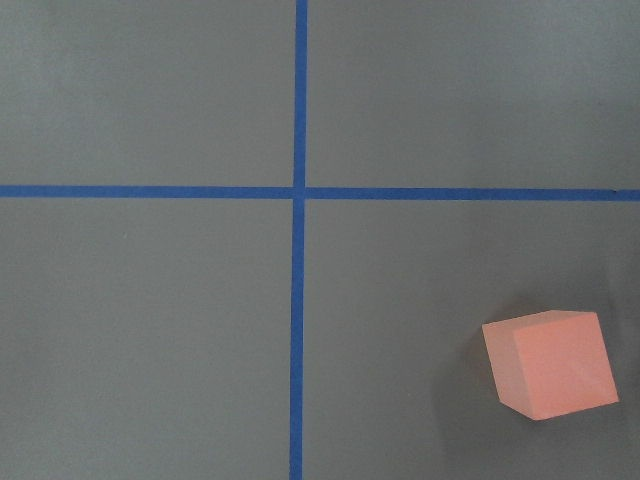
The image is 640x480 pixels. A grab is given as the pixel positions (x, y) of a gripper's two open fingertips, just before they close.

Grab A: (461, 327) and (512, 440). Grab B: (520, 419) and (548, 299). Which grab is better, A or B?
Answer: B

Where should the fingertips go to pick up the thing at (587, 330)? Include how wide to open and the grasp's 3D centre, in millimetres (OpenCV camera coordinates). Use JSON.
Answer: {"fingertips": [[518, 303], [565, 416]], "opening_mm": 89, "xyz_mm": [163, 87, 342]}

